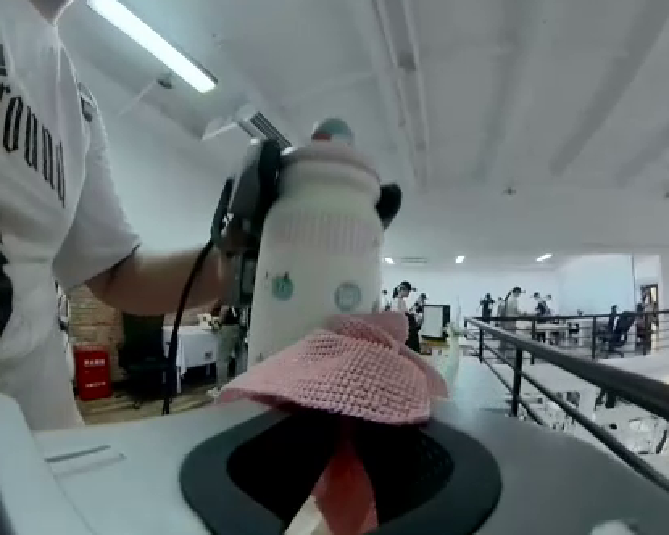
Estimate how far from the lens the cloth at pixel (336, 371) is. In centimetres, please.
9 cm
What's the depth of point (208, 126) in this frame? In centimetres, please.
224 cm
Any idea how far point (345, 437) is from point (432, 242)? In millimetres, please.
4508 mm
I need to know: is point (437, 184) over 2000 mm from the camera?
yep
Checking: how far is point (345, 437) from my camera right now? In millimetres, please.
95 mm
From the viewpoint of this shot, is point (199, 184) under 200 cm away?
nope
